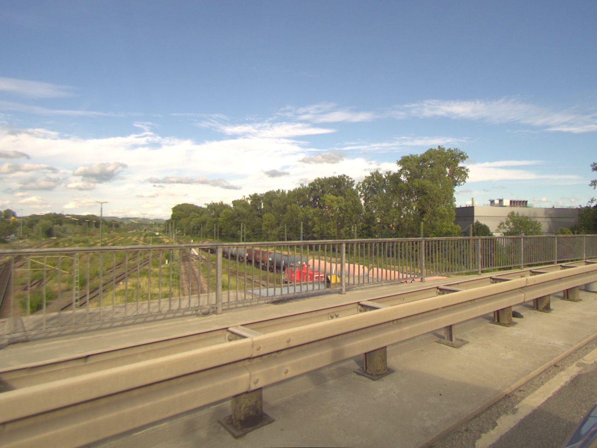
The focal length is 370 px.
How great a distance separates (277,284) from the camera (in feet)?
204

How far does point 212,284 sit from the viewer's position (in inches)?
2573

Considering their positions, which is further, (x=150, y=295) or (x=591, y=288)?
(x=150, y=295)

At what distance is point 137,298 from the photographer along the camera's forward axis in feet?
159

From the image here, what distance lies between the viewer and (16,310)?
45.6 m

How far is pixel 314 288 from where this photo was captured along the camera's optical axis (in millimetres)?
54695

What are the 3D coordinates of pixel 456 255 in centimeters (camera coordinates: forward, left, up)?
(906, -391, -75)

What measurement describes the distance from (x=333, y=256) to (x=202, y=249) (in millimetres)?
2467

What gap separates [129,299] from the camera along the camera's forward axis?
48.3 meters

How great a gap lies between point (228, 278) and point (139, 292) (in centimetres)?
2134

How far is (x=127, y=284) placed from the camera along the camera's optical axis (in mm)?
57952

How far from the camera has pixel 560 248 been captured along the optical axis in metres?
12.7

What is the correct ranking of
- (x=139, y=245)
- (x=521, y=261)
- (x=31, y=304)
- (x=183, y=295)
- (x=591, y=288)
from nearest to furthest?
(x=139, y=245)
(x=591, y=288)
(x=521, y=261)
(x=31, y=304)
(x=183, y=295)

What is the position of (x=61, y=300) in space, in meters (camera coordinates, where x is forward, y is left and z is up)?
(51.71, 32.31, -10.02)

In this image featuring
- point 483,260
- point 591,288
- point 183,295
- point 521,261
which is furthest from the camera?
point 183,295

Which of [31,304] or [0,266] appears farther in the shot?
[31,304]

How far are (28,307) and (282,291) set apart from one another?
32221mm

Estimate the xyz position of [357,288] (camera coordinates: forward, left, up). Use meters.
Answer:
(52.14, -8.36, -8.78)

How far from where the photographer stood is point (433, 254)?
8.48m

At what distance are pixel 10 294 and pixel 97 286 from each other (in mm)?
11308

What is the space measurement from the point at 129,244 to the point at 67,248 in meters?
0.66

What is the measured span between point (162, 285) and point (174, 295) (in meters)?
11.1

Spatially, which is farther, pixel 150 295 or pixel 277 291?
pixel 277 291
